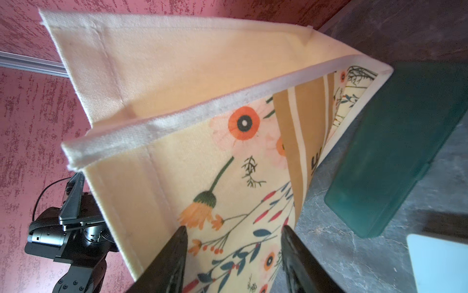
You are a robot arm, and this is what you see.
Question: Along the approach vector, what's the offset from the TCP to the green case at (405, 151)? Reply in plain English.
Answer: 9.0 cm along the approach axis.

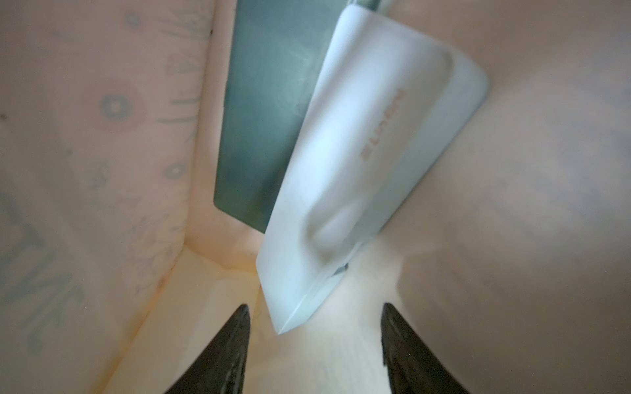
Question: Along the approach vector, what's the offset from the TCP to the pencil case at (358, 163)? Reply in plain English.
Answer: 3.4 cm along the approach axis.

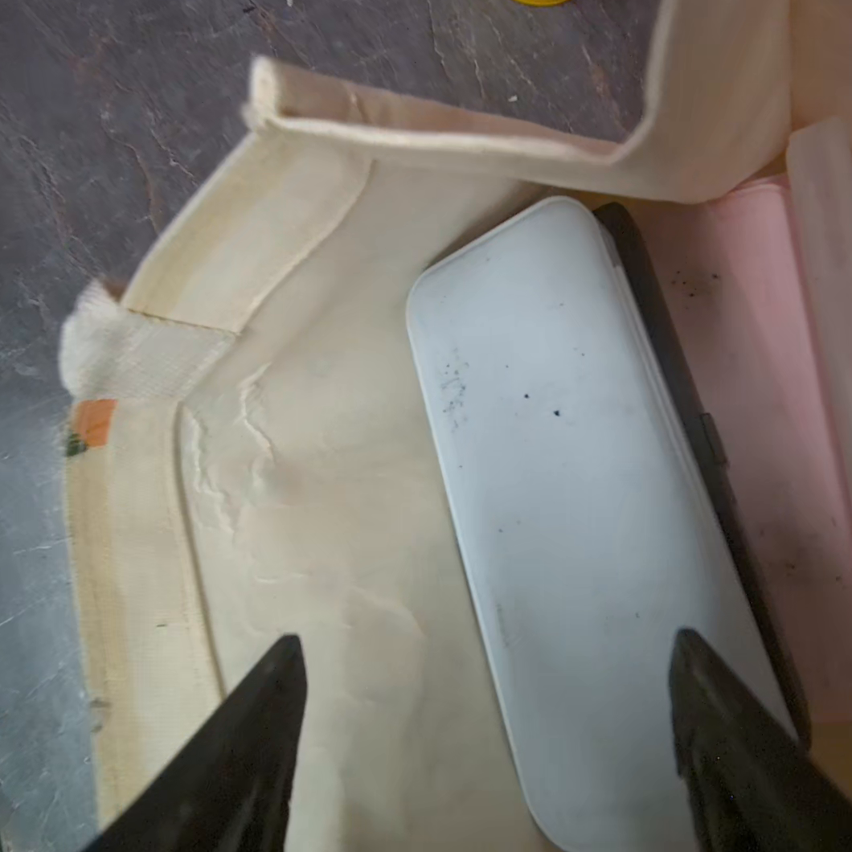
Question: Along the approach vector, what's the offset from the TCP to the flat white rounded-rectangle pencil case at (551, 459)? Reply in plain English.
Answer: 8.4 cm along the approach axis.

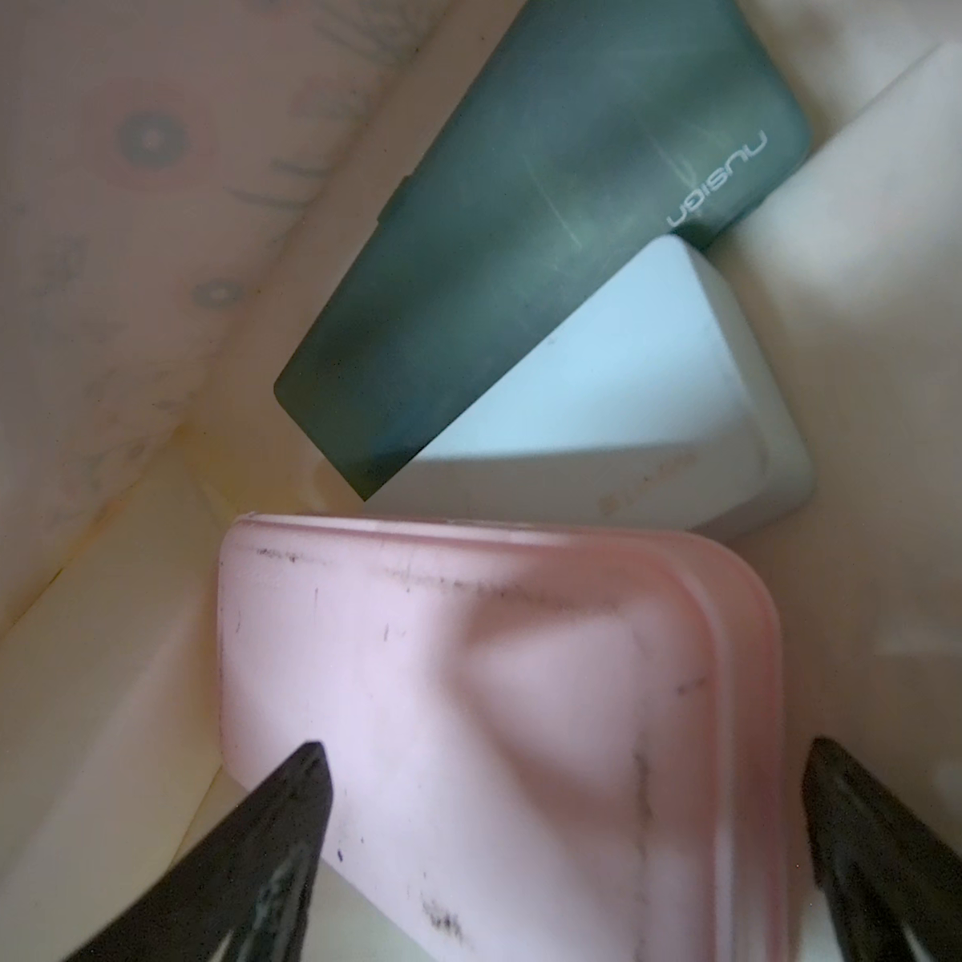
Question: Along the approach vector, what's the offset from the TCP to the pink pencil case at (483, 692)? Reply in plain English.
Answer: 0.8 cm along the approach axis.

